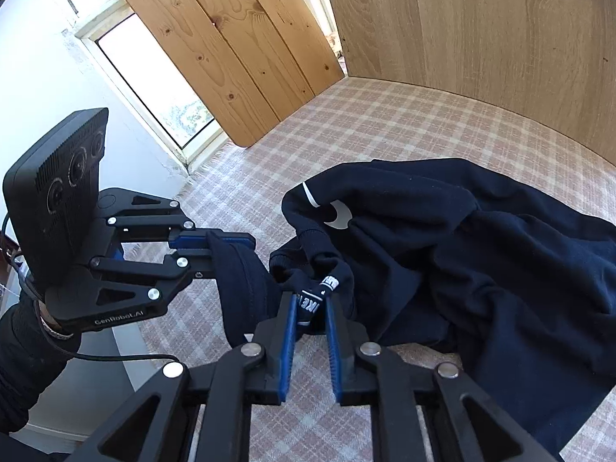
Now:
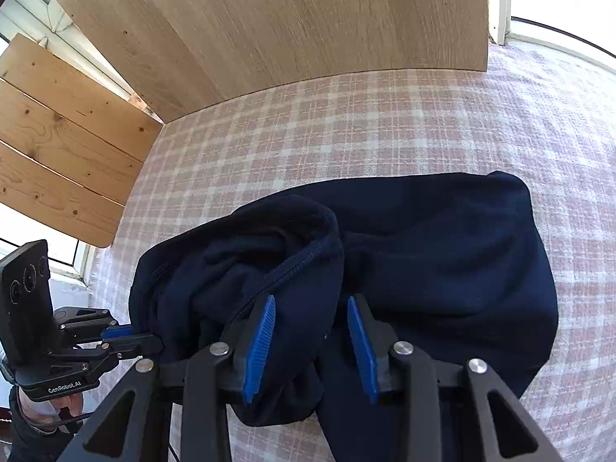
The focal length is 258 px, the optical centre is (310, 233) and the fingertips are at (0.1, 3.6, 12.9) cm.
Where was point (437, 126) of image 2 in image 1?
[590, 191]
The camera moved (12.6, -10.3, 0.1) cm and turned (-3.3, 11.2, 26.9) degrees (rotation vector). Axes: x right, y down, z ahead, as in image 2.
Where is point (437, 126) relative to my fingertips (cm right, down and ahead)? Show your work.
In image 1: (590, 191)
Lens distortion: too large to triangulate
Depth ≈ 22.1 cm
Right of the camera ≈ 12.9 cm
Down from the camera ≈ -10.7 cm
From the fingertips = (right, down, depth) − fingertips = (12.9, -10.7, 22.1) − (0.1, 3.6, 12.9) = (12.8, -14.3, 9.2) cm
Between the fingers? no
